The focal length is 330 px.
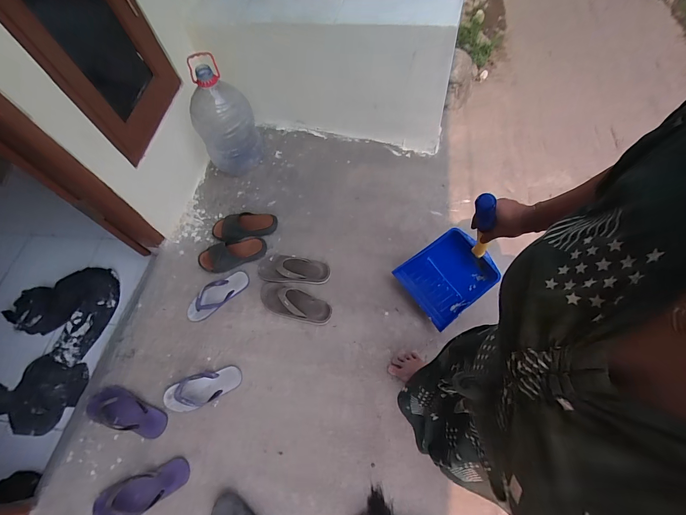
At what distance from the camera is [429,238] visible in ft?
4.34

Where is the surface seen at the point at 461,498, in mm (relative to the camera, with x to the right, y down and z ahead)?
(335, 686, 932)

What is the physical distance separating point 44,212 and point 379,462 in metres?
1.86

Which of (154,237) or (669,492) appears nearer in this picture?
(669,492)

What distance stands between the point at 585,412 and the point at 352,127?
1387 mm

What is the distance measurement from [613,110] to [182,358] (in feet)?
7.46

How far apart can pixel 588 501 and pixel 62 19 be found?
5.169 feet

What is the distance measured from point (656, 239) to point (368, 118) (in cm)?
129.3

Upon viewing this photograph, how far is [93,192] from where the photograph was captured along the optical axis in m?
1.03

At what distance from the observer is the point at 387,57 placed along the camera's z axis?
1.12m

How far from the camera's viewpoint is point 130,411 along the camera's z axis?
1018 mm

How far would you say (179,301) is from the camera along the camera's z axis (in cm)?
122.2

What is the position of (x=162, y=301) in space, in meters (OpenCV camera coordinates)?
(-0.672, 0.163, 1.218)

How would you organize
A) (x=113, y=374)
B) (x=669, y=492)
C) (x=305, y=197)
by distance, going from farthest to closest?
(x=305, y=197) > (x=113, y=374) > (x=669, y=492)

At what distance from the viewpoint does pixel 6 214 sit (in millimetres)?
1526

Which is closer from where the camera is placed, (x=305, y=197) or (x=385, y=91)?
(x=385, y=91)

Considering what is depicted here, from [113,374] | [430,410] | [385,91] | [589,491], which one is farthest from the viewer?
[385,91]

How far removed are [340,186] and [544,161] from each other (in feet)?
3.25

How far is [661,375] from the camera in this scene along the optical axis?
192 mm

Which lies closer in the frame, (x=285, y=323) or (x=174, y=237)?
(x=285, y=323)

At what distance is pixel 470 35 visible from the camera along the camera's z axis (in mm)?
1966

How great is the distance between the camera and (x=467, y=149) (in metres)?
1.55

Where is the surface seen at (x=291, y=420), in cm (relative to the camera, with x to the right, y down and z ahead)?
(-16.4, 51.6, 103.8)
